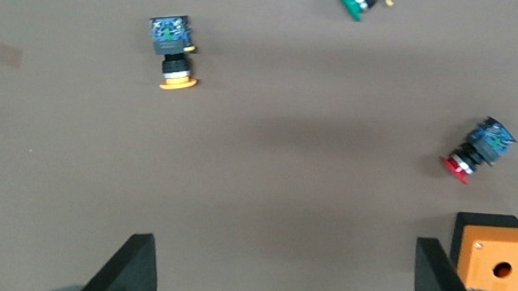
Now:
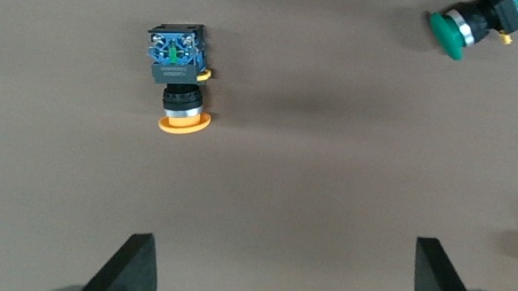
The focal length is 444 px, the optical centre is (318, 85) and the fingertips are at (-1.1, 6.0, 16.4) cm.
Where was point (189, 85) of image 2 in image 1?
[180, 54]
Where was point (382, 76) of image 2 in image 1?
[313, 40]
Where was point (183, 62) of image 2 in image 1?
[174, 38]
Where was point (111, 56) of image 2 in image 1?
[125, 43]
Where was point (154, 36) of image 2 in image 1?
[154, 22]
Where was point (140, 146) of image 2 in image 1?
[146, 106]
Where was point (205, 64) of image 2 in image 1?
[190, 41]
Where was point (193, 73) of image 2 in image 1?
[182, 45]
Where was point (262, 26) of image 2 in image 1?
[227, 13]
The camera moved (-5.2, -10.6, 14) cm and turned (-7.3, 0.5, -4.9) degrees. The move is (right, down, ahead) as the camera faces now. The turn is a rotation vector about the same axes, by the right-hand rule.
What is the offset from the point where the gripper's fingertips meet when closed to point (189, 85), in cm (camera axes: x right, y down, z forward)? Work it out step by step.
In image 1: (180, 54)
Lens distortion: small
Corrected for the turn = (180, 54) rotated by (7.3, -0.5, 4.9) degrees = (179, -16)
Parallax in y = -16 − 85 = -101 px
Pixels from centre = -16 − 85 = -101 px
Depth = (focal length × move down − pixels from centre × move ahead) / parallax = (444 × (-10.6) − (-101) × 14) / (-101) = (-4706.4 − (-1414)) / (-101) = -3292.4 / (-101) = 32.6 cm
Right of the camera = (x − centre x) × depth / focal length = (189 − 318) × 32.6 / 444 = -9.5 cm
Down from the camera = (y − centre y) × depth / focal length = (85 − 85) × 32.6 / 444 = 0.0 cm
Offset = (right, down, depth) − fingertips = (-9.5, 0.0, 32.6) − (-1.1, 6.0, 16.4) = (-8.4, -6.0, 16.2) cm
Is that point where the fingertips would close? no
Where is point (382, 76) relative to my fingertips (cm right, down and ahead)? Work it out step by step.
In image 1: (313, 40)
Lens distortion: small
Corrected for the turn = (313, 40) rotated by (7.3, -0.5, 4.9) degrees = (315, -19)
Parallax in y = -19 − 76 = -95 px
Pixels from centre = -19 − 85 = -104 px
Depth = (focal length × move down − pixels from centre × move ahead) / parallax = (444 × (-10.6) − (-104) × 14) / (-95) = (-4706.4 − (-1456)) / (-95) = -3250.4 / (-95) = 34.2 cm
Right of the camera = (x − centre x) × depth / focal length = (382 − 318) × 34.2 / 444 = 4.9 cm
Down from the camera = (y − centre y) × depth / focal length = (76 − 85) × 34.2 / 444 = -0.7 cm
Offset = (right, down, depth) − fingertips = (4.9, -0.7, 34.2) − (-1.1, 6.0, 16.4) = (6.0, -6.7, 17.8) cm
Is that point where the fingertips would close? no
